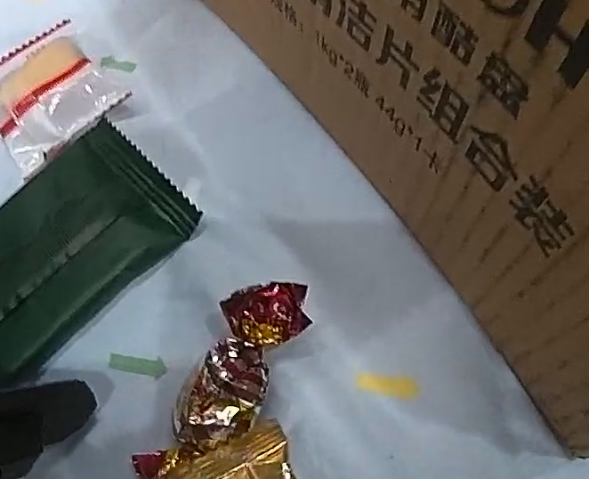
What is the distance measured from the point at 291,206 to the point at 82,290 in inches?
2.44

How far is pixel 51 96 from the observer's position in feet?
0.548

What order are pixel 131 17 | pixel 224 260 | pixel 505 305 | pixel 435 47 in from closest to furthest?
pixel 435 47
pixel 505 305
pixel 224 260
pixel 131 17

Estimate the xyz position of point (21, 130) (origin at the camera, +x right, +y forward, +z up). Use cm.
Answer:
(-8.9, 16.7, 4.1)

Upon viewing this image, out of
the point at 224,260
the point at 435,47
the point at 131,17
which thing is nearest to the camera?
the point at 435,47

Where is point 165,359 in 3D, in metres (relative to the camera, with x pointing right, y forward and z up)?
(-0.033, 0.135, -0.030)

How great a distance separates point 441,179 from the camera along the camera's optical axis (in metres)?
0.123

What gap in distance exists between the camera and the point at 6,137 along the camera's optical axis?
0.548ft

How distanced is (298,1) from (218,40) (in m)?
0.060

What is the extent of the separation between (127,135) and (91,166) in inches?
0.74

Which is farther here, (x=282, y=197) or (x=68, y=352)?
(x=282, y=197)

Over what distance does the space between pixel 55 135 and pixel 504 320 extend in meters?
0.144

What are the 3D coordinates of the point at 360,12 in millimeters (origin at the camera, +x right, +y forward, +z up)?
(14, 115, 52)

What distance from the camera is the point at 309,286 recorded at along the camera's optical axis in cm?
14.6

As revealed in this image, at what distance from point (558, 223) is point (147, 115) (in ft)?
0.423

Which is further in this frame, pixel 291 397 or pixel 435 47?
pixel 291 397

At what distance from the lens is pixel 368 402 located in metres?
0.132

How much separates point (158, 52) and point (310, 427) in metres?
0.139

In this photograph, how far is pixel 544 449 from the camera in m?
0.127

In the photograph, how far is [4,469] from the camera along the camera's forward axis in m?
0.091

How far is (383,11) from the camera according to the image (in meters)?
0.108

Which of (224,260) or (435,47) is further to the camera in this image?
(224,260)

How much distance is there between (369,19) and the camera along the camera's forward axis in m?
0.114
